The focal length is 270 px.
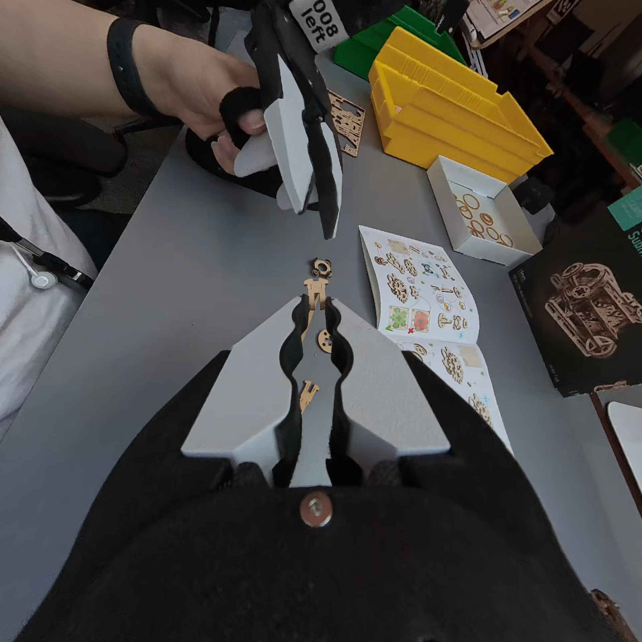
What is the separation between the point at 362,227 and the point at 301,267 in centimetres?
11.9

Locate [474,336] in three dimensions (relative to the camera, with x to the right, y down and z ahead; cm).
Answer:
(18.6, 1.9, 32.6)

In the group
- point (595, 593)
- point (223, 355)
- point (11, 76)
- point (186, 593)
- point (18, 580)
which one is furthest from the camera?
point (11, 76)

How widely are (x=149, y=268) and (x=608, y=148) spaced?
2337mm

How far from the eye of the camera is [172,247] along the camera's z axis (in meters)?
0.240

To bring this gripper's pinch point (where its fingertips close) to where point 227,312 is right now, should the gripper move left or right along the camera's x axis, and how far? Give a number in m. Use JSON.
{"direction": "left", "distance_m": 0.078}

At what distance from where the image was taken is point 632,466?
0.328m

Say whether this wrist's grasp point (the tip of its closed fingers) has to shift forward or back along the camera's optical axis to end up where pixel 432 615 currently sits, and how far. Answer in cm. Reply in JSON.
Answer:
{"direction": "back", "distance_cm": 11.4}

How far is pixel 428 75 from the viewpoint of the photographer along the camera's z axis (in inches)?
20.33

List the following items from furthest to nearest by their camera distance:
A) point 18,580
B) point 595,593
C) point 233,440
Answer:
point 595,593
point 18,580
point 233,440

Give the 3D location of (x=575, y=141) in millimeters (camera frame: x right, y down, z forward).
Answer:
(1740, -1227, 1838)

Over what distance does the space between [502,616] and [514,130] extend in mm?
734

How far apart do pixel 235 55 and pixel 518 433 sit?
659 millimetres

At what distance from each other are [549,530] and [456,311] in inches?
11.70

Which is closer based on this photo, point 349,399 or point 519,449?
point 349,399

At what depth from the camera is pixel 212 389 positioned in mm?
80

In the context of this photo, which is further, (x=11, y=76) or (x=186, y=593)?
(x=11, y=76)

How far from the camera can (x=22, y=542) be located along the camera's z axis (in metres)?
0.136

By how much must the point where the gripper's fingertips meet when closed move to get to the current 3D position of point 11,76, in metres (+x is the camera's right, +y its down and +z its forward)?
(-0.257, -0.192, 0.072)

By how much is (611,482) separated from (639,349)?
0.159 metres

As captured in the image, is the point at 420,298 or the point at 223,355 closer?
the point at 223,355

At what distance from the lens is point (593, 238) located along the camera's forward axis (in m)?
0.333

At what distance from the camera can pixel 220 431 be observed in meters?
0.068

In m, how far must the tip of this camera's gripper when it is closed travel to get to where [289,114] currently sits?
0.113

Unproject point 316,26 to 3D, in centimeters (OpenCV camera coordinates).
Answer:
(-0.3, -22.2, 20.4)

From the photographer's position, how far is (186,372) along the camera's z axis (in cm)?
19.9

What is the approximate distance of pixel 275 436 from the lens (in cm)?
6.9
